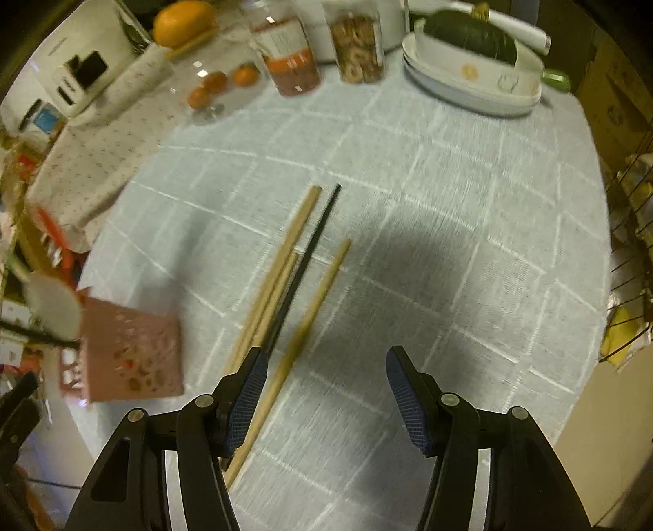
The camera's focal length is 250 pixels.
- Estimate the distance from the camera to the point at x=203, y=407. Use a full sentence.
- Measured from the camera, the point at x=203, y=407 is 7.0 centimeters away.
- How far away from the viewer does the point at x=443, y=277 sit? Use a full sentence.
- The camera sees the point at x=443, y=277 at a depth of 15.6 centimeters.
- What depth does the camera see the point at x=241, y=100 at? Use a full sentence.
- The distance between the lens and the point at x=241, y=100 is 26.0 centimeters.
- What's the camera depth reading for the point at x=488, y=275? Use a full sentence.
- The camera sees the point at x=488, y=275 at a depth of 14.9 centimeters.
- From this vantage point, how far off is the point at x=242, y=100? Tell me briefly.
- The camera depth at the point at x=242, y=100 is 26.0 centimeters.
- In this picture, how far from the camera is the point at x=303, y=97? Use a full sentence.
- Looking through the camera, the point at x=303, y=97 is about 23.4 centimeters away.
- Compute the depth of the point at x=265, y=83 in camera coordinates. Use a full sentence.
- The camera sees the point at x=265, y=83 at a depth of 26.3 centimeters.
